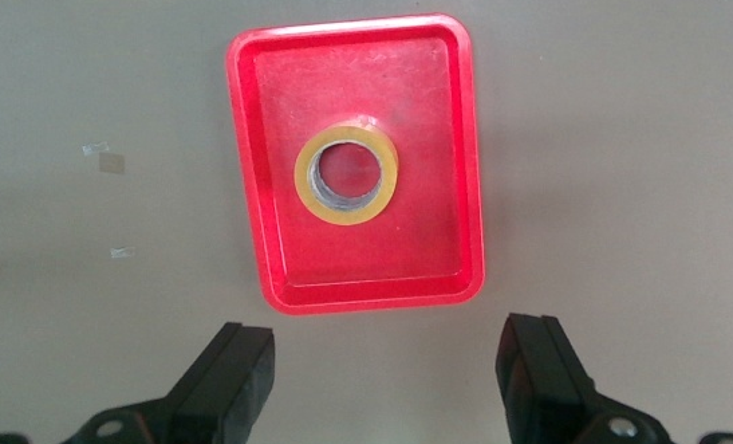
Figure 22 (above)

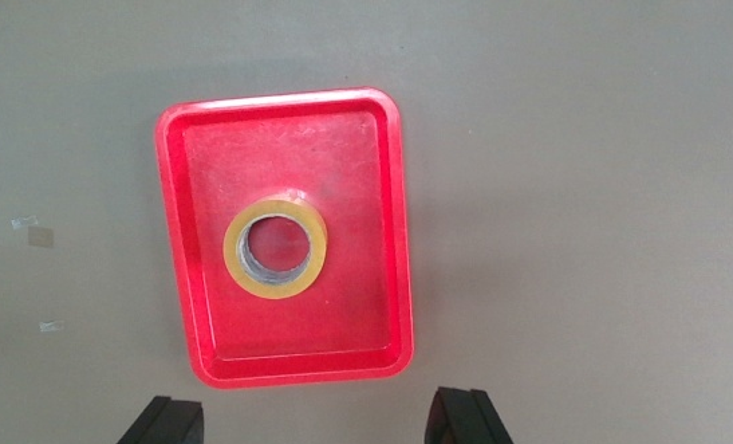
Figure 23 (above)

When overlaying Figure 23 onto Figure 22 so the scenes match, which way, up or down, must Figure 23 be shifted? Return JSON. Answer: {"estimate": "up"}
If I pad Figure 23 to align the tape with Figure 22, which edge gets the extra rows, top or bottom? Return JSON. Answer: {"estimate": "bottom"}
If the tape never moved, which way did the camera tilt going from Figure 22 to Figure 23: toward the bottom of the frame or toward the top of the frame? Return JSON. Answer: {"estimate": "toward the top of the frame"}
